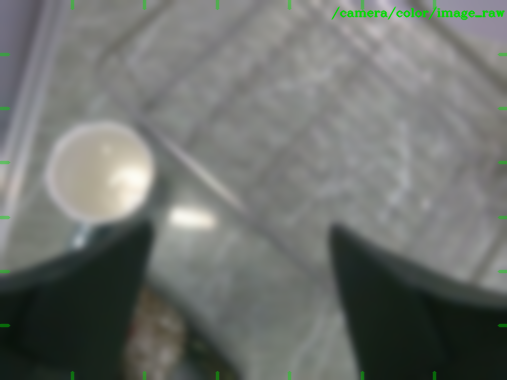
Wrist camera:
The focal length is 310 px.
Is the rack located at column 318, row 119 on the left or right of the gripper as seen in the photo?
right
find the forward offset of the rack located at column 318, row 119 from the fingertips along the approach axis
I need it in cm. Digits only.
26.1
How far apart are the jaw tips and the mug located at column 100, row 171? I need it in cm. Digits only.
21.7
